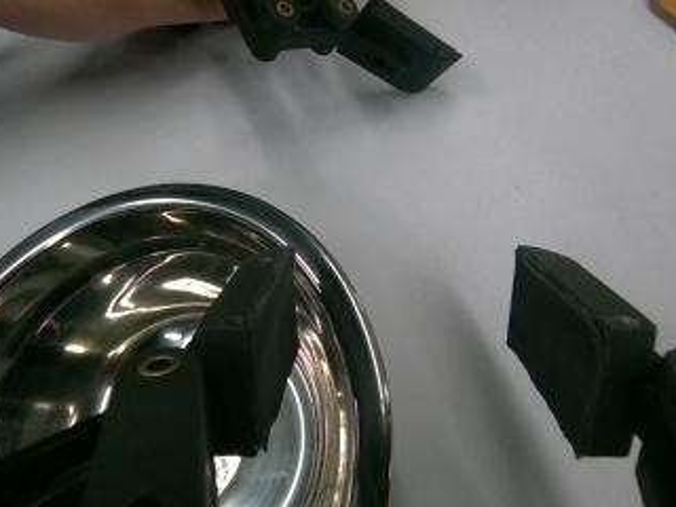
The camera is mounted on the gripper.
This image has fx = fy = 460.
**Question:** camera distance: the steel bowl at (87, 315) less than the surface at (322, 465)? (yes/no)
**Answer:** No.

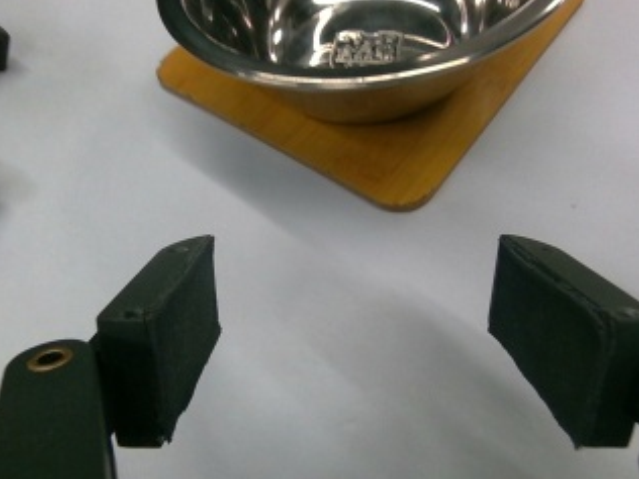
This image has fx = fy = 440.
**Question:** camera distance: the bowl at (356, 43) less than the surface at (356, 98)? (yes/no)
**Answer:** No.

